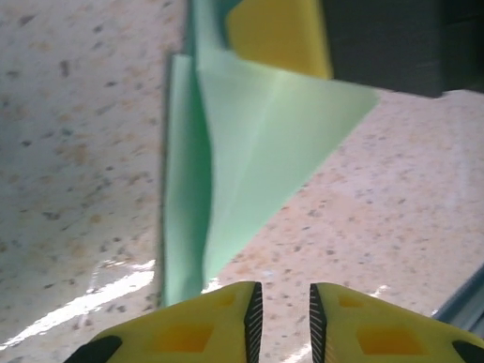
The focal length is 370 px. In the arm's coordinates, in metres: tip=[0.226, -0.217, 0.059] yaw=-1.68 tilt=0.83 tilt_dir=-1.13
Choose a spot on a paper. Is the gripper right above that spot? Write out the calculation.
Paper: pixel (274, 122)
Going straight down, the gripper lands at: (188, 250)
Error right in the picture ≈ 0.039 m
Error up in the picture ≈ 0.047 m
Picture right, in the arm's axes = (cos(yaw), sin(yaw)) = (cos(-1.68), sin(-1.68)) = (-0.109, -0.994)
Picture up, in the arm's axes = (-sin(yaw), cos(yaw)) = (0.994, -0.109)
Move = error right × picture right + error up × picture up = 0.039 × (-0.109, -0.994) + 0.047 × (0.994, -0.109) = (0.042, -0.044) m
Target = tip + move = (0.226, -0.217) + (0.042, -0.044) = (0.268, -0.261) m
Distance to move = √(0.042² + (-0.044)²) = 0.061 m
Lined up (within 0.02 m)? 0.061 ≥ 0.02, so no
